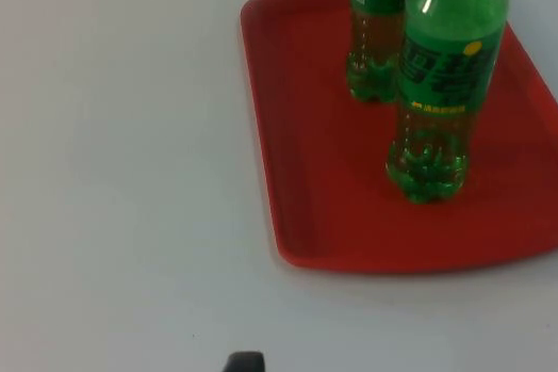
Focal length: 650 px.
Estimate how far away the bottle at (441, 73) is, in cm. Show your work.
Real span ≈ 5.9 cm
Endpoints: (398, 68), (490, 79)
Span in pixels = sqrt((490 - 398)^2 + (79 - 68)^2) = 93 px
Depth = focal length * real span / span in pixels = 650 * 5.9 / 93 = 41.2 cm
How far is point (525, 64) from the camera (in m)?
0.602
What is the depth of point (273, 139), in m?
0.555
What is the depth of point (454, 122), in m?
0.447
